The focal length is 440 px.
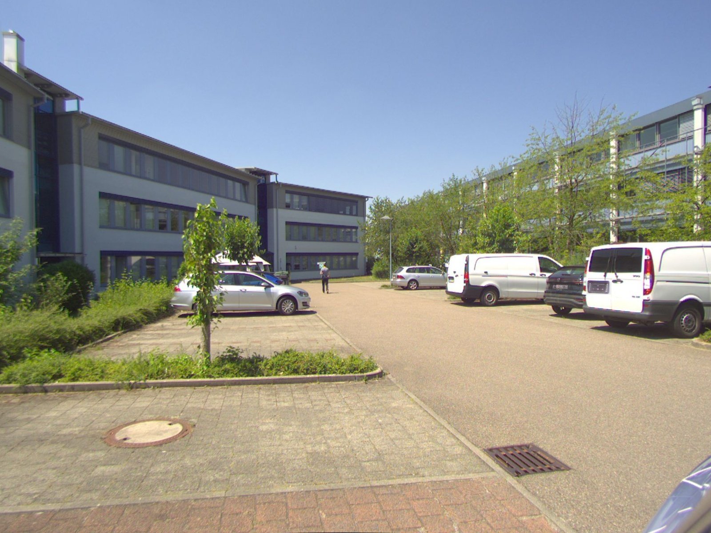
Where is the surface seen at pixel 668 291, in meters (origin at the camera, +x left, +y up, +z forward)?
(-6.06, -0.46, 8.75)

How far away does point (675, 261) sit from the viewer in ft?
29.1

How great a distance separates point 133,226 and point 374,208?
23.8 meters

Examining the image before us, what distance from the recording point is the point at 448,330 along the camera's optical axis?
10.2 meters

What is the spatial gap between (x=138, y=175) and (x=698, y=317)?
2840 centimetres

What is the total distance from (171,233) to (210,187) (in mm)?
6300

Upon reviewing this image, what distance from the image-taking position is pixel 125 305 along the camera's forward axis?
1149 centimetres

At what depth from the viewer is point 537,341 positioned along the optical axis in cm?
865

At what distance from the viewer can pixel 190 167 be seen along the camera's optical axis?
32.6 m

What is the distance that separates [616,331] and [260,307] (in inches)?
386

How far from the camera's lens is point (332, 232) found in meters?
52.0

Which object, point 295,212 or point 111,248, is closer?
point 111,248

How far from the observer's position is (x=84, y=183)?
76.7 ft

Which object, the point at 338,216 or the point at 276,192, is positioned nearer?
the point at 276,192

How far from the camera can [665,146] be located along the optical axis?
2311cm

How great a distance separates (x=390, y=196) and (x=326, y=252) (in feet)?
35.6

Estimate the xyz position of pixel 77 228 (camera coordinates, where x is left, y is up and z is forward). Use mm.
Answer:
(14743, 1965, 22895)

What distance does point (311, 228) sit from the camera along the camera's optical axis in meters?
49.3

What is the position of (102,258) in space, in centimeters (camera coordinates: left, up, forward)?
(1583, 49, 2716)

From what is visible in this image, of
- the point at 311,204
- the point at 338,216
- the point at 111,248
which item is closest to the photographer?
the point at 111,248

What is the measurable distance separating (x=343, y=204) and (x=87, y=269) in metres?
36.1

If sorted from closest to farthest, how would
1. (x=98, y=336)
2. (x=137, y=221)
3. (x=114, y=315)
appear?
(x=98, y=336)
(x=114, y=315)
(x=137, y=221)

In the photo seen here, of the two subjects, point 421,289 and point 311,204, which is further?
point 311,204
